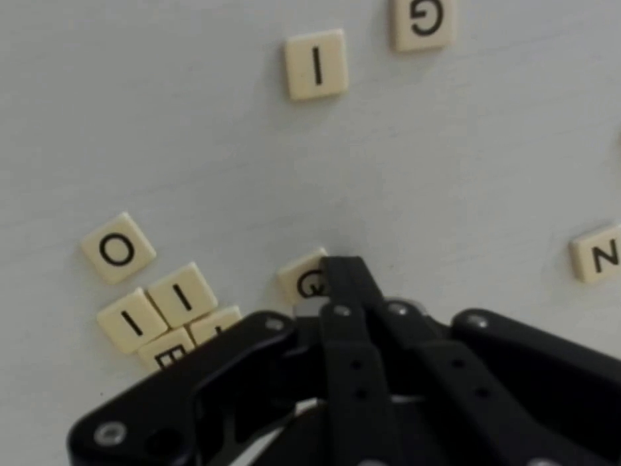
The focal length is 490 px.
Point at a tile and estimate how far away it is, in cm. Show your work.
Position in the image: (315, 51)
Edge pixels: (312, 34), (321, 96)
Size in pixels = √((321 − 312)² + (96 − 34)²) = 63 px
Physical size ≈ 1.9 cm
Distance = focal length × physical size / size in pixels = 490 × 1.9 / 63 = 14.8 cm
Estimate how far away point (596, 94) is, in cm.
16.5
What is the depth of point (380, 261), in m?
0.175
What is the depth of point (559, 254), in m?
0.183
